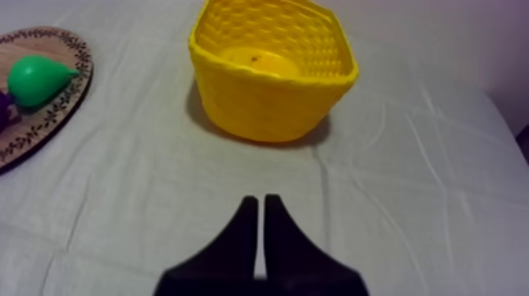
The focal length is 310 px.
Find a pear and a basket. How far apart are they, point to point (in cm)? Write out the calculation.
Pear: at (35, 79), depth: about 26.1 cm
Basket: at (268, 106), depth: about 29.2 cm
Gap in the image plane: about 26.4 cm
Depth gap = 29.2 - 26.1 = 3.1 cm
Straight-line distance = sqrt(gap in the image plane^2 + depth gap^2) = sqrt(26.4^2 + 3.1^2) = 26.6 cm
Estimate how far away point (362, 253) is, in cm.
28.9
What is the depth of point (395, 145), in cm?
40.9
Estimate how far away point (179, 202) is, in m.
0.274
